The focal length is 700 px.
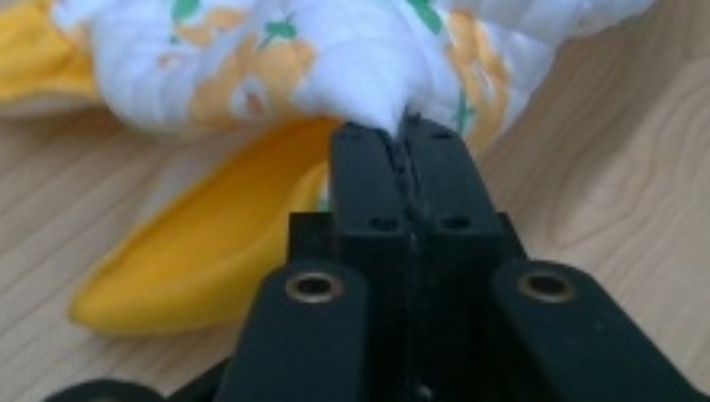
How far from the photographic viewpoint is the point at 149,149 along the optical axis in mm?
201

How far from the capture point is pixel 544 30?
0.503 ft

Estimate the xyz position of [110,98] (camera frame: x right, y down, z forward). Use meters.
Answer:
(-0.060, -0.025, 0.168)

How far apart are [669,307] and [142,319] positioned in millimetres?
138

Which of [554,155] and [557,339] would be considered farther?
[554,155]

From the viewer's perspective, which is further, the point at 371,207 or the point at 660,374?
the point at 371,207

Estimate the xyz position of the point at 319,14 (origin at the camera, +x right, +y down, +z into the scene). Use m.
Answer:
(-0.007, -0.035, 0.127)

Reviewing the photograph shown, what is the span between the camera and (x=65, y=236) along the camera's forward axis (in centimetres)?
18.4

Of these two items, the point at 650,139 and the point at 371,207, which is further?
the point at 650,139

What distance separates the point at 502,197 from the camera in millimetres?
206

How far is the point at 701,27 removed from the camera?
25.2 centimetres

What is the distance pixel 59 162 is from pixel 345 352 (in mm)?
159

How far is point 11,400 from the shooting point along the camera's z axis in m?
0.16

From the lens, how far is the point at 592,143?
0.722 feet

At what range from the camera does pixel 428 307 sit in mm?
80

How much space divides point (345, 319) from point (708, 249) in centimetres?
17.2

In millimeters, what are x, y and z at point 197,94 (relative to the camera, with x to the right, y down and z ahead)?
(-34, -23, 149)

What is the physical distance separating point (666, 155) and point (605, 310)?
0.17m

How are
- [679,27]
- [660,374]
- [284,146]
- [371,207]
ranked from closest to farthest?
[660,374], [371,207], [284,146], [679,27]

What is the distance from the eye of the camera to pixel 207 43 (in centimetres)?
16.2

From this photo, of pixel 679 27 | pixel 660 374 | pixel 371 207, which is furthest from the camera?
pixel 679 27

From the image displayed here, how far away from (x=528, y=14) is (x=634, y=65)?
4.26 inches
